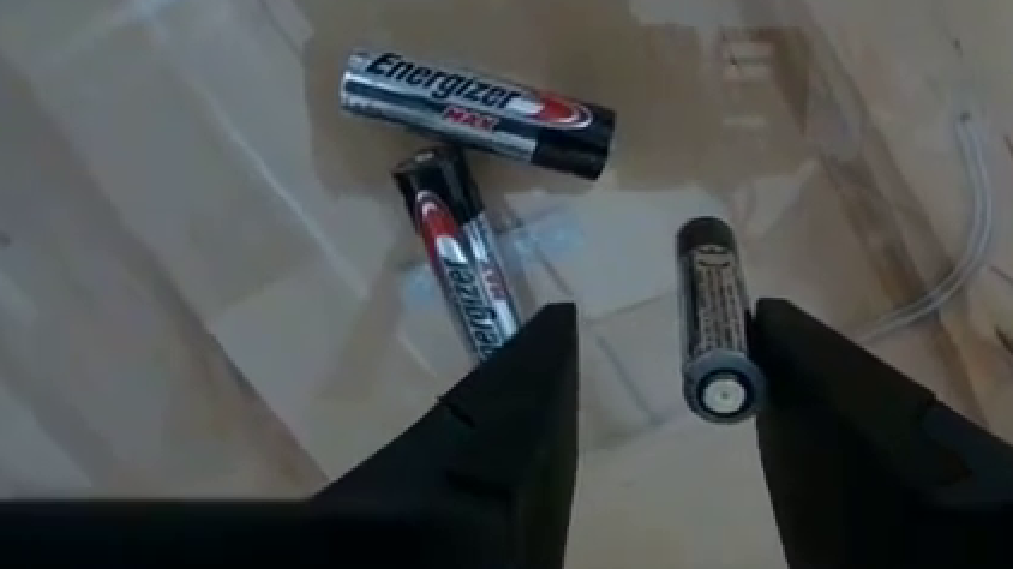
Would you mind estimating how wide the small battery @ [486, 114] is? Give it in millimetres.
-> 12 mm.
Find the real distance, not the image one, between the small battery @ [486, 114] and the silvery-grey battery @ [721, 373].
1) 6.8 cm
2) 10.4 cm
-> 1)
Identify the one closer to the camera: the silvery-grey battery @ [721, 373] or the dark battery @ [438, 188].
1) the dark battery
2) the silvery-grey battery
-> 2)
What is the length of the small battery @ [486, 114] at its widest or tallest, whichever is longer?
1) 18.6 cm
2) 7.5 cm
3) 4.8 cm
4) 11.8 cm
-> 3)
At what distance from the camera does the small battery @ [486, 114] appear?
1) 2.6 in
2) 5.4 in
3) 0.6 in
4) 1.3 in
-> 2)
